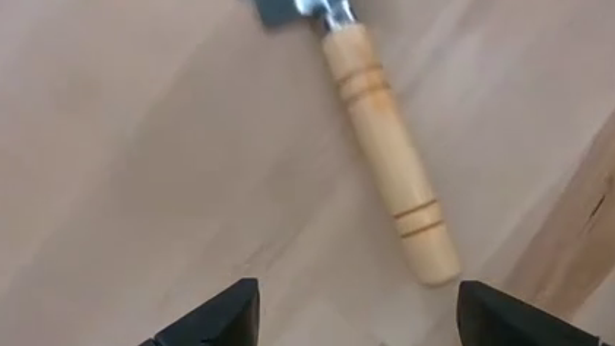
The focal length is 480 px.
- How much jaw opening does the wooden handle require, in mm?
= 16
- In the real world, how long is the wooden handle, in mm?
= 92
